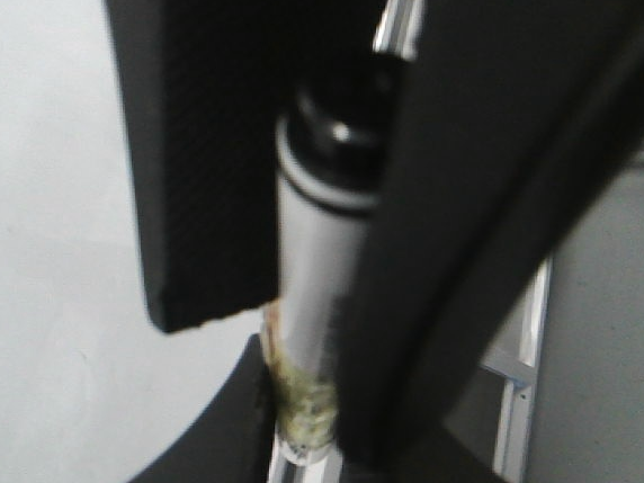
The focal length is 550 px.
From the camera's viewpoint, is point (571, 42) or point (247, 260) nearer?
point (571, 42)

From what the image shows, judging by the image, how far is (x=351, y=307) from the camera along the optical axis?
0.060 m

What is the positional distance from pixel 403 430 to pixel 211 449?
27 mm

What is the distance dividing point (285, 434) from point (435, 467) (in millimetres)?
46

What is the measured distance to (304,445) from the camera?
0.112 meters

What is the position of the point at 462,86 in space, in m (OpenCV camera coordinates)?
(0.009, -0.010, 0.036)

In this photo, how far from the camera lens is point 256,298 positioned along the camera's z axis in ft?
0.227

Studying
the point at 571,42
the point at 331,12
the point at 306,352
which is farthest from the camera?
the point at 306,352

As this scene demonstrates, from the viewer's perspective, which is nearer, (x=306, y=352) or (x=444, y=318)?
(x=444, y=318)

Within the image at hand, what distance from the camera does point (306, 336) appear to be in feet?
0.257

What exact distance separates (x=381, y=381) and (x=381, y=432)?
0.045ft

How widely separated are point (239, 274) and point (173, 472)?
0.026 m

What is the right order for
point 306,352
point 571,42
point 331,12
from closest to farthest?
1. point 571,42
2. point 331,12
3. point 306,352

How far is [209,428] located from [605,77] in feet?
0.218

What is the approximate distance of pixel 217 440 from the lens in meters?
0.076

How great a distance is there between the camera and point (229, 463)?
0.232 ft

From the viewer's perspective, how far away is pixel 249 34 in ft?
0.167

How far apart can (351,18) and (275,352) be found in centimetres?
5.0

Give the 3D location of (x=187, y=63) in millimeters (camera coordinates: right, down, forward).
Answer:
(-12, -16, 48)

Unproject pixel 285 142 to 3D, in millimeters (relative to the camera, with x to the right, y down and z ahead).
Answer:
(-4, -10, 53)

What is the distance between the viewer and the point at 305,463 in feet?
0.395

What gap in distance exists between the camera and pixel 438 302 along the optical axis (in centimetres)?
4.3

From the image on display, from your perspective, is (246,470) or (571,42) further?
(246,470)
